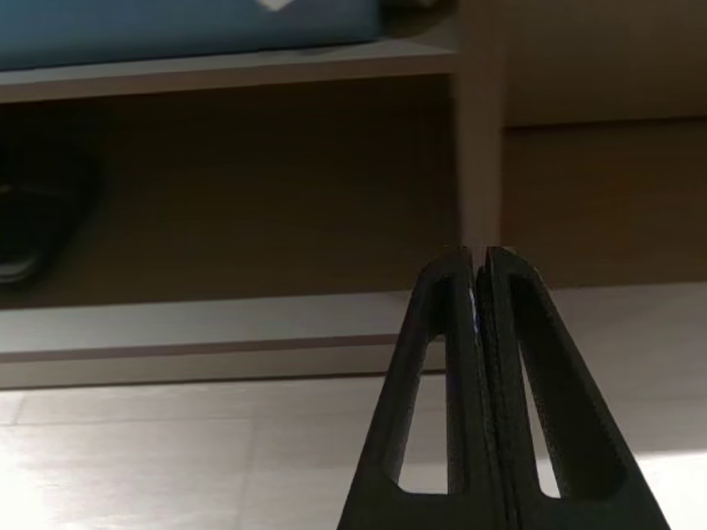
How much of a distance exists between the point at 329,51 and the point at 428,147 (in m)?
0.509

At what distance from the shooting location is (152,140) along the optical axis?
1.279 m

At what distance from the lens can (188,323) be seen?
0.959 metres

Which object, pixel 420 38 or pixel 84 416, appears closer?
pixel 420 38

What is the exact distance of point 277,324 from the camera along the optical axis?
93.9 cm

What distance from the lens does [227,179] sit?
1.178 m

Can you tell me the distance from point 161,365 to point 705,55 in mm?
945

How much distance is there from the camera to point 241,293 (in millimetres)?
986

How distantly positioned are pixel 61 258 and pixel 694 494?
34.19 inches

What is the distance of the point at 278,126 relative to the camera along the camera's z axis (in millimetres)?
1266

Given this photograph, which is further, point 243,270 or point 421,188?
point 421,188

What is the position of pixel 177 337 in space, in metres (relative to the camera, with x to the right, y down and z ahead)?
(-0.214, 0.089, 0.945)

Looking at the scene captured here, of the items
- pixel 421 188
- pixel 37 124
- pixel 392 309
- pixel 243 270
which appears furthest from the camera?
pixel 37 124

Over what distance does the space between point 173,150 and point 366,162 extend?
0.320 metres

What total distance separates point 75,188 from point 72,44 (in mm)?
449

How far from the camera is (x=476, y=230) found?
2.498 ft

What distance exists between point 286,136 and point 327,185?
6.12 inches

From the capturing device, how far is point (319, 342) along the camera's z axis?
0.920 meters

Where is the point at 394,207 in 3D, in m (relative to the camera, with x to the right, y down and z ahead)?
(0.061, -0.081, 1.075)

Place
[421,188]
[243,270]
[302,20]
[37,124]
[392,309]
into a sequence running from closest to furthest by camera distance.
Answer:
1. [302,20]
2. [392,309]
3. [243,270]
4. [421,188]
5. [37,124]

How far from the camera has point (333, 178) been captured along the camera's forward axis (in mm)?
1145

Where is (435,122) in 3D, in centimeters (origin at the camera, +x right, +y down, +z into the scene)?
(13.3, -22.7, 121.4)

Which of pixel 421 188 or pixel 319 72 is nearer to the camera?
pixel 319 72
